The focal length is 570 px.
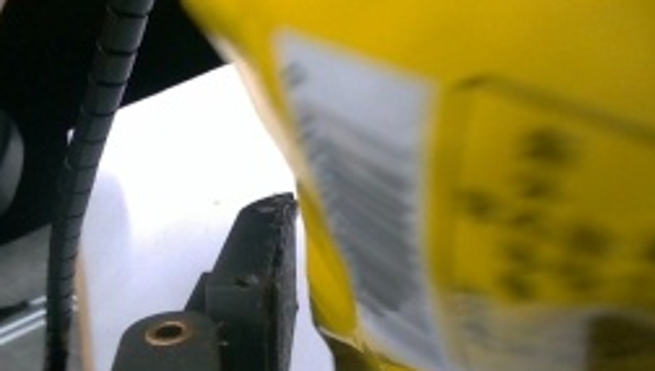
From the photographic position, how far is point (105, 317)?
25.0cm

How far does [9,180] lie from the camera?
0.256 meters

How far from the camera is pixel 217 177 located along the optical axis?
0.302 m

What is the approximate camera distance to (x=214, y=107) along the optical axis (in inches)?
13.78

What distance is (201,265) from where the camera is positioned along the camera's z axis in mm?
258

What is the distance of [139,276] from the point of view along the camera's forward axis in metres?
0.263

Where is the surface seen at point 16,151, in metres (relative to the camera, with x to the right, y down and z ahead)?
(-0.146, -0.016, 0.270)

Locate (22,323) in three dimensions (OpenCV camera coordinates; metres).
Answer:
(-0.627, 0.284, 1.161)

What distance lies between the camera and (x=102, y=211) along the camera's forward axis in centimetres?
30.5

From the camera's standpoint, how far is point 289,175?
29.0 cm

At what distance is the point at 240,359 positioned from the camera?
0.264 ft
